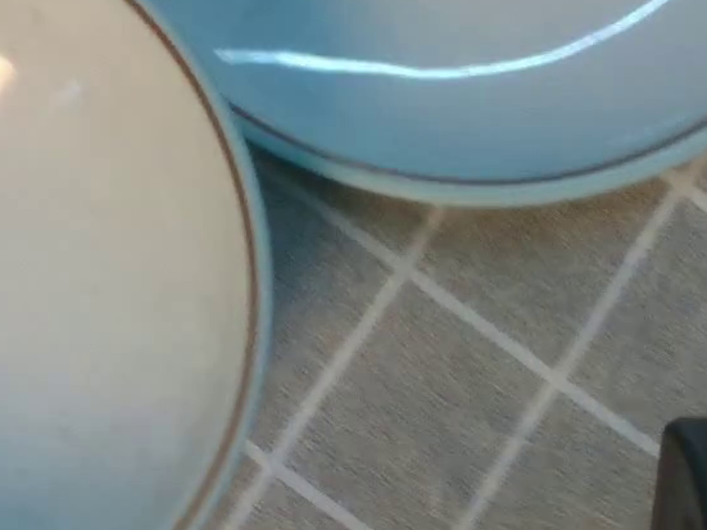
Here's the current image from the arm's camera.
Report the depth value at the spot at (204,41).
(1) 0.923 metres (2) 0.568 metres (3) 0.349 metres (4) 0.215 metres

4

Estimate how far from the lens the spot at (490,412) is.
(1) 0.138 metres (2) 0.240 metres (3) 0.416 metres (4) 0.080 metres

2

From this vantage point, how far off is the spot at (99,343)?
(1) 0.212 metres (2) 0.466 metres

1

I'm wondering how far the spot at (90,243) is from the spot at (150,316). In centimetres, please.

1.8 centimetres

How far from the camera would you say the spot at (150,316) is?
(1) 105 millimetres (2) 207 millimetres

2

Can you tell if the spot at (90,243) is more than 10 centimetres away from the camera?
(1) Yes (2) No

1

